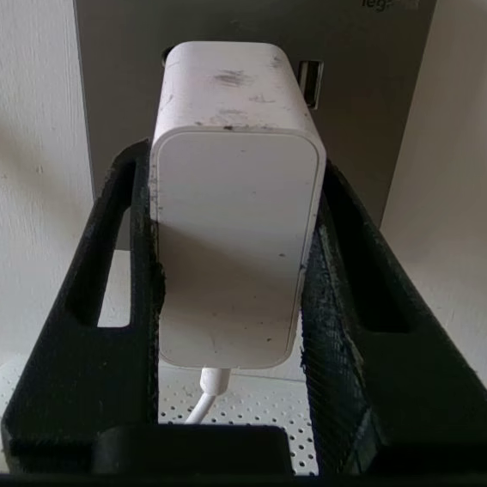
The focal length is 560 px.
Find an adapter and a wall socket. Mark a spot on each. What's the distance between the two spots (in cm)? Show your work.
Adapter: pixel (235, 212), depth ~ 10.2 cm
Wall socket: pixel (362, 82), depth ~ 13.2 cm
Gap across the image ~ 4.5 cm
Depth gap = 13.2 - 10.2 = 3.0 cm
Straight-line distance = sqrt(gap across the image**2 + depth gap**2) = sqrt(4.5**2 + 3.0**2) = 5.4 cm
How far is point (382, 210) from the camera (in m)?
0.152
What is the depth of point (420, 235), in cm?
15.7
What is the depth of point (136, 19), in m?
0.130
